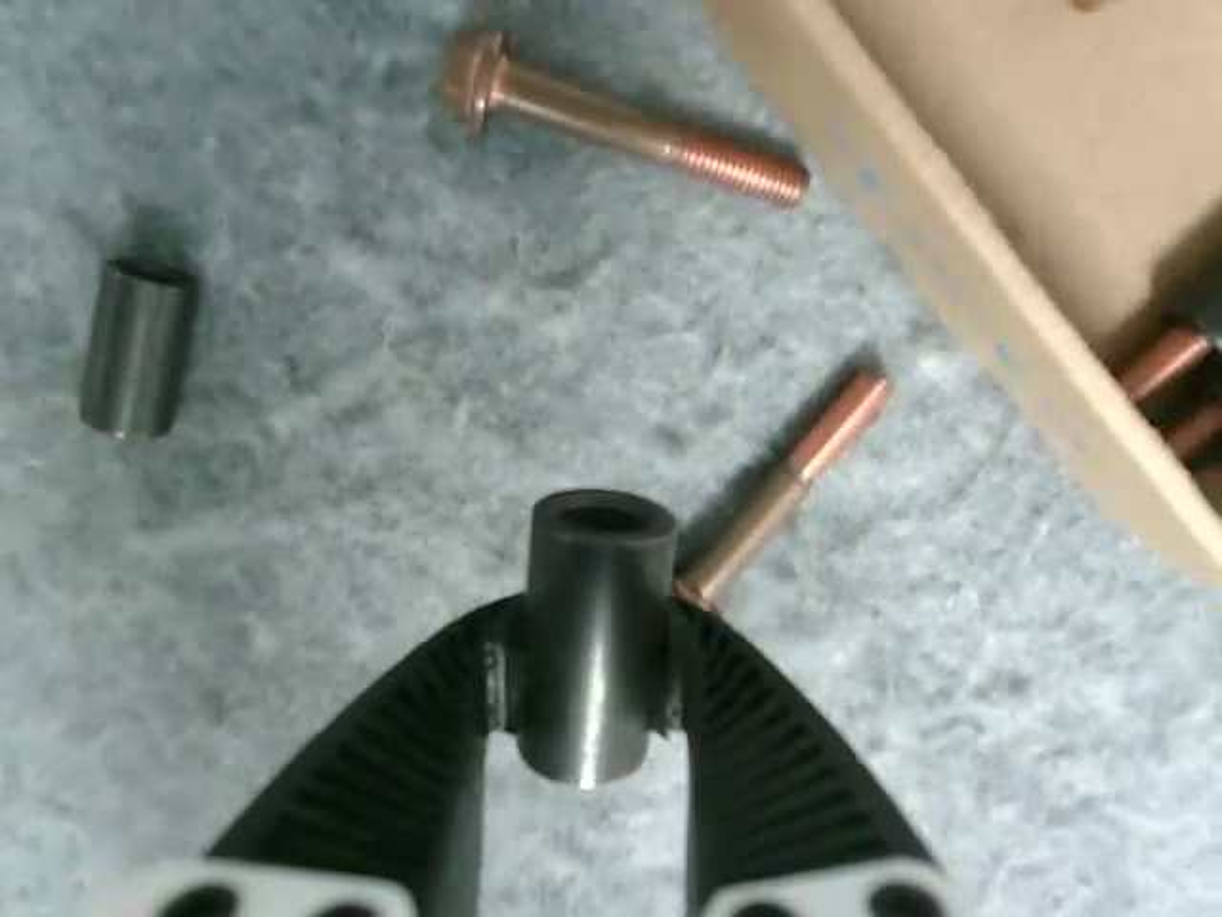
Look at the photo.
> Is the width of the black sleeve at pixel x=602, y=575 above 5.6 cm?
nope
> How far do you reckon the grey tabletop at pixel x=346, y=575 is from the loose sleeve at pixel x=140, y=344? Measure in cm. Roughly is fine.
roughly 7 cm
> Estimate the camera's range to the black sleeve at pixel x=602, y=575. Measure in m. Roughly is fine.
roughly 0.11 m
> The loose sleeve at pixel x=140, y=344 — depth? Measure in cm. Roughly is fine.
roughly 18 cm
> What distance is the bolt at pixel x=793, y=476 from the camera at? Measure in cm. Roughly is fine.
roughly 19 cm
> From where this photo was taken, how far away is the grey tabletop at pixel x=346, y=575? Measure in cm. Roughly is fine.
roughly 21 cm
